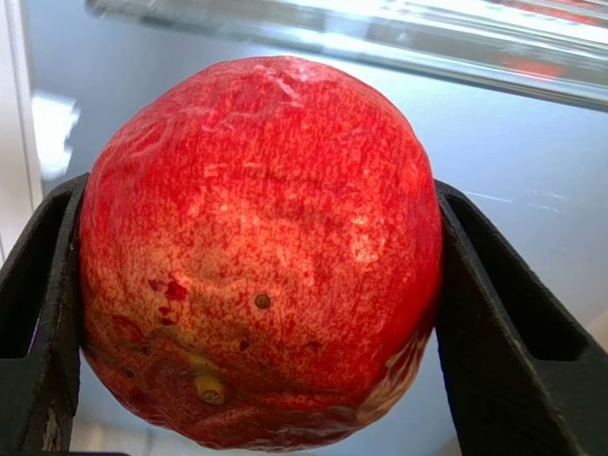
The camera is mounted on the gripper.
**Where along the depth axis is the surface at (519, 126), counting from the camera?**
495 mm.

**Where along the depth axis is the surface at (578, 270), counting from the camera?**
643 mm.

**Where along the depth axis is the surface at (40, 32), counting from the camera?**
393 mm.

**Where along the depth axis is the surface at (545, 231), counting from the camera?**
595 mm.

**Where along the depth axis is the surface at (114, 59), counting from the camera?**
414 mm.

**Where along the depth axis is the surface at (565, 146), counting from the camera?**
513 mm.

